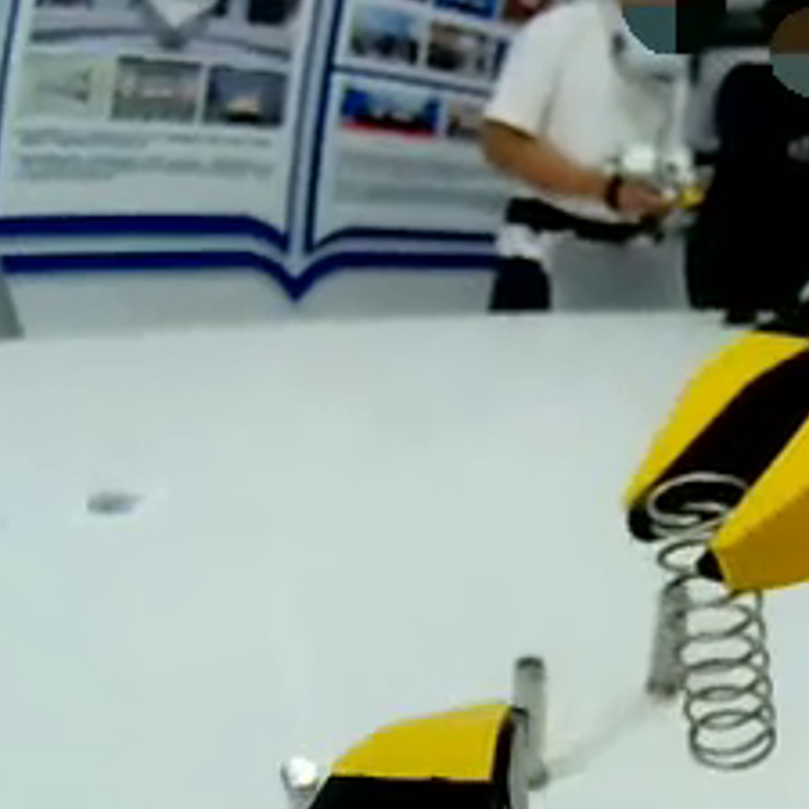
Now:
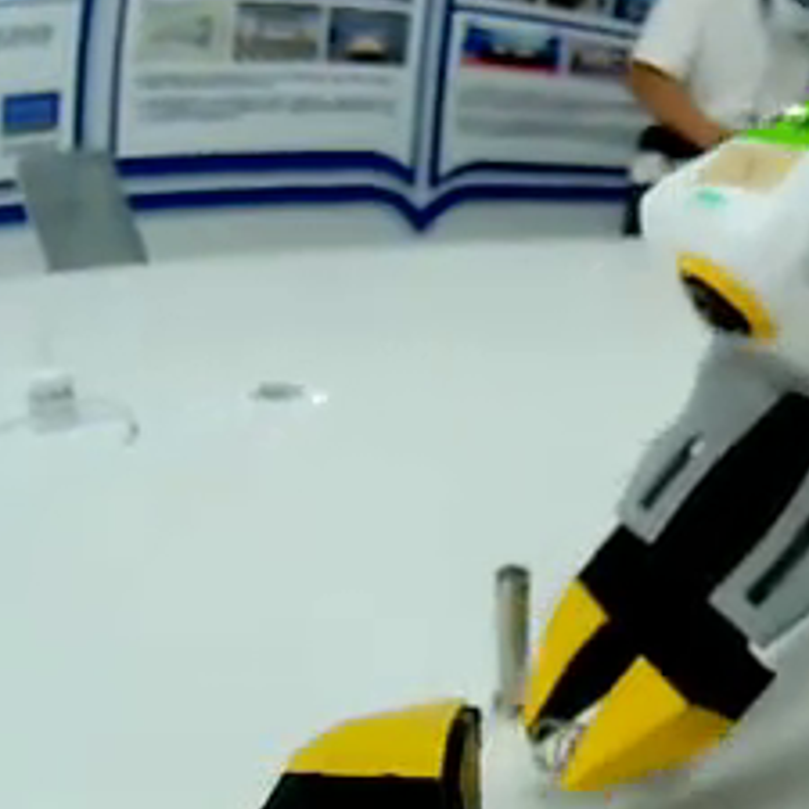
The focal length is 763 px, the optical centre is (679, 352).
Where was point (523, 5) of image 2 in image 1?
[402, 67]
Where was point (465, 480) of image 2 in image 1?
[294, 614]
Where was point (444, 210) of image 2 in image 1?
[317, 277]
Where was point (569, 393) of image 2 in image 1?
[413, 505]
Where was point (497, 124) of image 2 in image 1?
[373, 189]
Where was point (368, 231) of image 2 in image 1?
[241, 300]
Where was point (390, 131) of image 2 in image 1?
[264, 195]
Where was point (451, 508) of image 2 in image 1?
[276, 650]
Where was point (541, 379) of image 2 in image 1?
[385, 488]
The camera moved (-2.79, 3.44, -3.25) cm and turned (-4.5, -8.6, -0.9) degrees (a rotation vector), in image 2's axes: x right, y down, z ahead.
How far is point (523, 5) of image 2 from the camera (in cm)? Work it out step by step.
Same point in image 1: (402, 67)
Lens distortion: too large to triangulate
Depth by eye ≈ 239.1 cm
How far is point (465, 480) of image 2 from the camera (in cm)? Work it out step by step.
Same point in image 1: (294, 614)
Lens distortion: too large to triangulate
Depth by eye ≈ 41.6 cm
